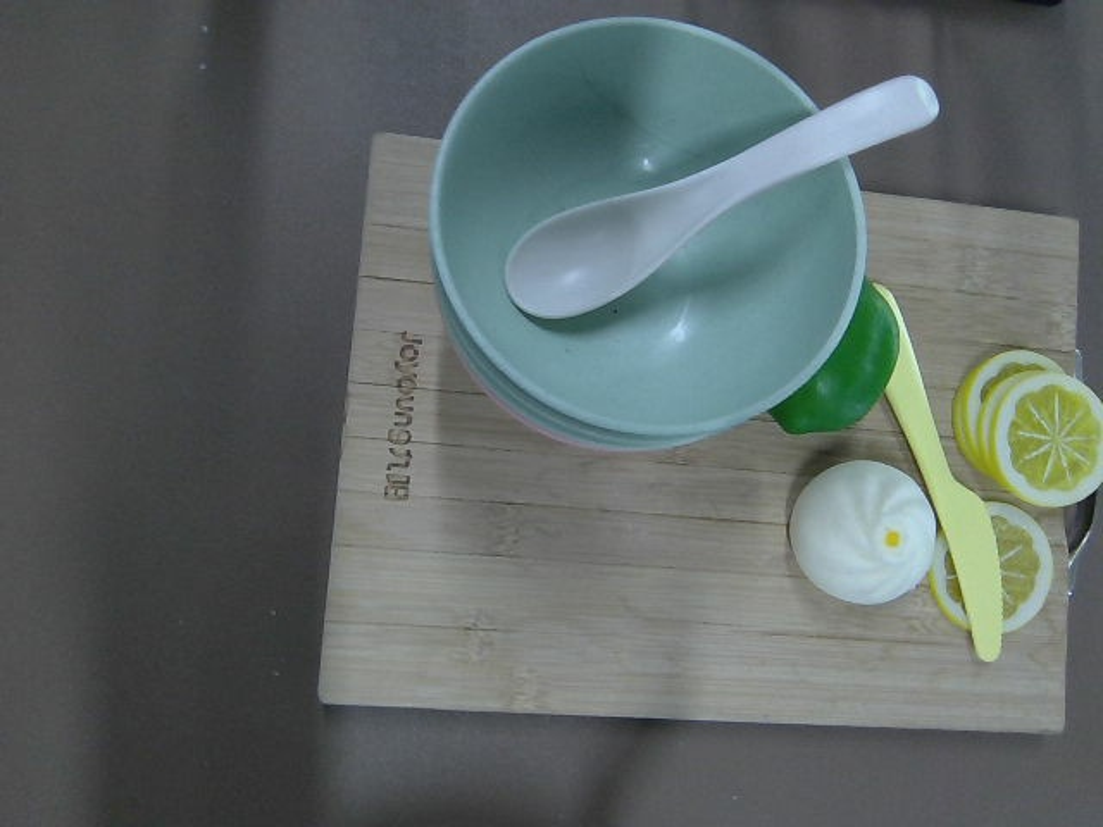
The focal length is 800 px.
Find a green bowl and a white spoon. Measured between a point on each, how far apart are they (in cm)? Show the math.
Green bowl: at (604, 107), depth ≈ 28.1 cm
White spoon: at (583, 257), depth ≈ 28.3 cm
Gap in the image plane ≈ 5.3 cm
Depth gap = 28.3 - 28.1 = 0.2 cm
Distance = √(gap in the image plane² + depth gap²) = √(5.3² + 0.2²) = 5.3 cm
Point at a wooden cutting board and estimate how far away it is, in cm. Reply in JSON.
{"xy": [523, 572], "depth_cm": 33.9}
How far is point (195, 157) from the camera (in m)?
0.342
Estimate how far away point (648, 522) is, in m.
0.347
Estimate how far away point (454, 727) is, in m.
0.338
